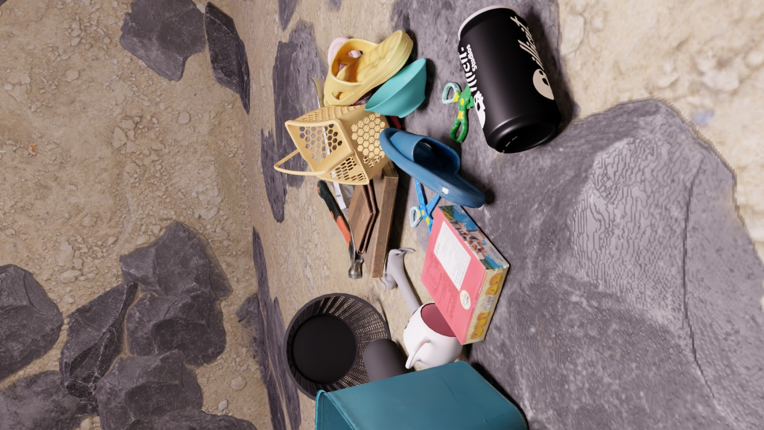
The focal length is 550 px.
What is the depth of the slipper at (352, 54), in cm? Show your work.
Opposite edges: (332, 40), (368, 96)
Physical span across the view ~ 13.8 cm
Apparent span = sqrt((368 - 332)**2 + (96 - 40)**2) = 67 px
Distance = focal length * physical span / apparent span = 550 * 13.8 / 67 = 113.3 cm
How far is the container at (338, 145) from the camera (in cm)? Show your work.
Opposite edges: (275, 163), (387, 163)
Physical span across the view ~ 19.5 cm
Apparent span = 387 - 275 = 112 px
Distance = focal length * physical span / apparent span = 550 * 19.5 / 112 = 95.8 cm
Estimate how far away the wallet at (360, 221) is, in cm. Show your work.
Opposite edges: (358, 185), (362, 253)
Physical span across the view ~ 12.7 cm
Apparent span = sqrt((362 - 358)**2 + (253 - 185)**2) = 68 px
Distance = focal length * physical span / apparent span = 550 * 12.7 / 68 = 102.7 cm
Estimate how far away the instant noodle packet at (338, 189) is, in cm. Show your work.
Opposite edges: (312, 77), (347, 209)
Physical span across the view ~ 28.6 cm
Apparent span = sqrt((347 - 312)**2 + (209 - 77)**2) = 137 px
Distance = focal length * physical span / apparent span = 550 * 28.6 / 137 = 114.8 cm
